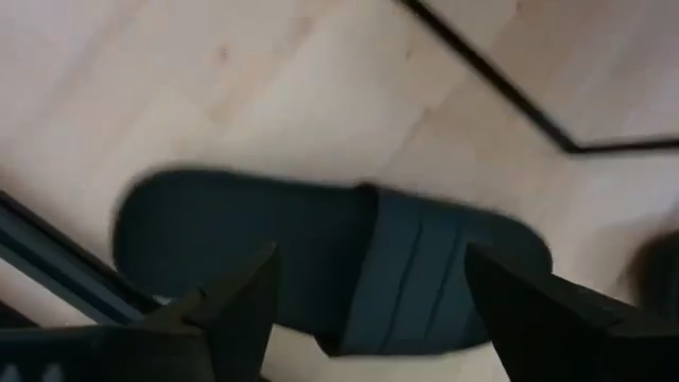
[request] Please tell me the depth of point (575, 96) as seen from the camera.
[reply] ~24.5 cm
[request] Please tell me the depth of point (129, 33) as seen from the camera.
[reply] ~20.4 cm
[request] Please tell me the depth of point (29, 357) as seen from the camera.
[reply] ~3.5 cm
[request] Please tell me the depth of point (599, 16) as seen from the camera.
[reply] ~24.4 cm
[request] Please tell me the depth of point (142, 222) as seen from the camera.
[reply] ~19.9 cm
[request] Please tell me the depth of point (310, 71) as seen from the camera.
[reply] ~22.0 cm
